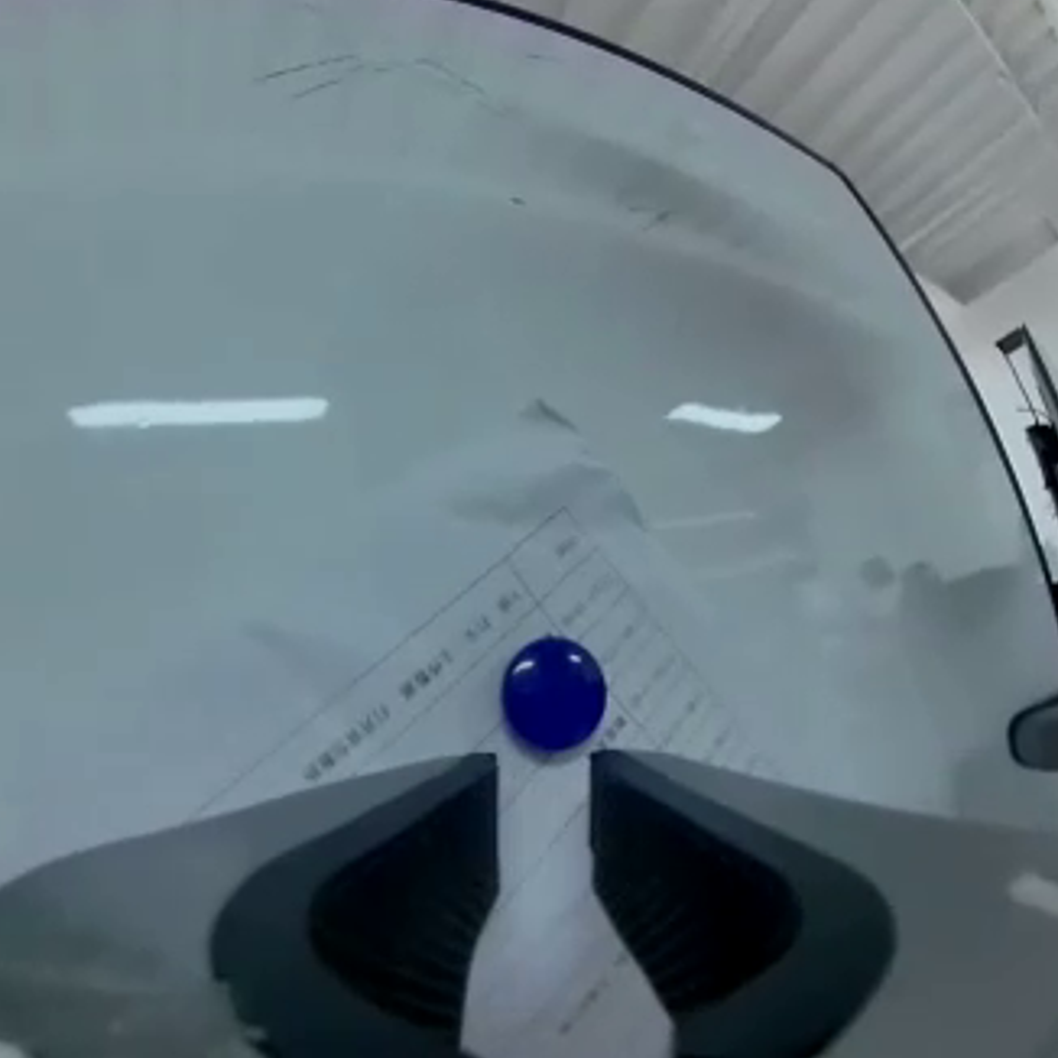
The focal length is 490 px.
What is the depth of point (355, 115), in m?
0.17
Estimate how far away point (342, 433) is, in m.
0.13
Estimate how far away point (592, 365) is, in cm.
17.2
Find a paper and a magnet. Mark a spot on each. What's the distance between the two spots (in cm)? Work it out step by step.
Paper: pixel (446, 657), depth ≈ 11.8 cm
Magnet: pixel (550, 696), depth ≈ 12.2 cm
Offset in the image plane ≈ 2.9 cm
Depth offset = 12.2 − 11.8 = 0.4 cm
Straight-line distance = √(offset in the image plane² + depth offset²) = √(2.9² + 0.4²) = 2.9 cm
